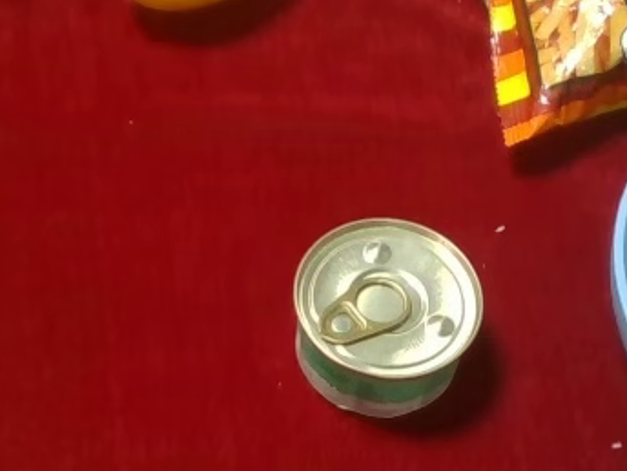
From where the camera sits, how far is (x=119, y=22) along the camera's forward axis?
19.95 inches

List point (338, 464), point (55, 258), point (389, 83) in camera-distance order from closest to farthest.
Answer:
1. point (338, 464)
2. point (55, 258)
3. point (389, 83)

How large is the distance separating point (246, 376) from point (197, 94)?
145 millimetres

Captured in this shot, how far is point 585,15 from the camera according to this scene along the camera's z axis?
45.1 cm

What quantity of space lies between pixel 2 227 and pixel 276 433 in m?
0.141

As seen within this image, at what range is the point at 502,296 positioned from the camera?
412mm

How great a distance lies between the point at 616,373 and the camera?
0.391 meters

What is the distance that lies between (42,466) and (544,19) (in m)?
0.266

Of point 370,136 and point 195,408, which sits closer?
point 195,408

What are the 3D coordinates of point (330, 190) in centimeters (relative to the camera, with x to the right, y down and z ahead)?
(0.7, -1.8, 44.5)

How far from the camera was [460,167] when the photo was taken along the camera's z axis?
45.6cm

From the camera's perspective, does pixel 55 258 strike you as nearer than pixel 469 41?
Yes

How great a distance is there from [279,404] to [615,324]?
125 millimetres

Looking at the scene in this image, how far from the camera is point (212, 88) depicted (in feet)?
1.575

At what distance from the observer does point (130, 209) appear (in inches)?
17.14

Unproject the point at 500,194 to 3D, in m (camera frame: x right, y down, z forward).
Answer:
(0.074, -0.016, 0.447)

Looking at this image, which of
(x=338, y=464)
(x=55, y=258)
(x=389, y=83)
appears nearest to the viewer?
(x=338, y=464)

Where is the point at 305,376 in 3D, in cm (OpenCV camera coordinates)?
(-0.3, 5.0, 38.8)

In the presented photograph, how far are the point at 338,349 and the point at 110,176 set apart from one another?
139 millimetres

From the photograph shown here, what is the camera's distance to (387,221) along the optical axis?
385mm

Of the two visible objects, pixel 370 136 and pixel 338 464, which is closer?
pixel 338 464

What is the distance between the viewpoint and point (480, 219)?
1.437ft
